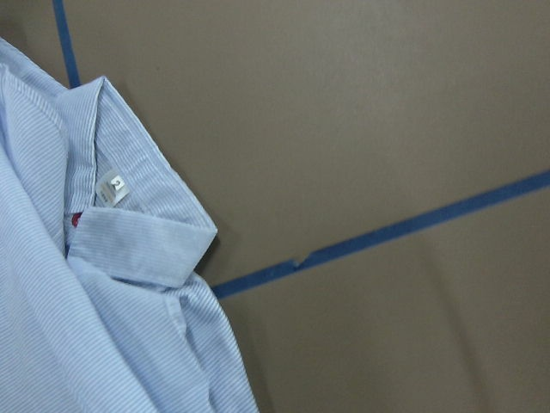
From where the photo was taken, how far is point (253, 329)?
0.868 feet

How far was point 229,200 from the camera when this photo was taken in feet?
0.94

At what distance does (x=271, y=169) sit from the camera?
0.28 metres

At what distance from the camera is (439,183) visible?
25.9 centimetres

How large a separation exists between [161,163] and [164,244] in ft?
0.20

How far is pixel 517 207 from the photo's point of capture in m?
0.25

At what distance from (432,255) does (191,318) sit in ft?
0.54

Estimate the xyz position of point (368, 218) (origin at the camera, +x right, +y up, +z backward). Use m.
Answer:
(0.061, -0.009, -0.264)

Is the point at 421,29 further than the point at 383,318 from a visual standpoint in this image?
Yes

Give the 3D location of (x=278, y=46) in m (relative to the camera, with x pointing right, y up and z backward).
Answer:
(0.001, 0.120, -0.302)

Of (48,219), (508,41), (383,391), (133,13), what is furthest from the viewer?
(133,13)

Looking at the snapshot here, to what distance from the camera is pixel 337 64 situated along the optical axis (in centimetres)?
28.9

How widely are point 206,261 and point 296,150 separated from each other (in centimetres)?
10.1

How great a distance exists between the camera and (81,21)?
346 mm

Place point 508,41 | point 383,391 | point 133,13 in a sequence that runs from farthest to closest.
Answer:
point 133,13
point 508,41
point 383,391

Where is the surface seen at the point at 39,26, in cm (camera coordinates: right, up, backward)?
(-21.2, 16.0, -35.4)

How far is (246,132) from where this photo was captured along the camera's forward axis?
29.5 cm

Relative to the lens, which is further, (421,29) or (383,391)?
(421,29)

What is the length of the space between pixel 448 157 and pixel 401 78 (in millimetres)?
65

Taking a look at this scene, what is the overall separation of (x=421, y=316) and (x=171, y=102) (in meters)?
0.24

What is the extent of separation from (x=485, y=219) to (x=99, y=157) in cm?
28.4

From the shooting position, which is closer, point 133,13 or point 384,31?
point 384,31

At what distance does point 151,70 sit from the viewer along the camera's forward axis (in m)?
0.32
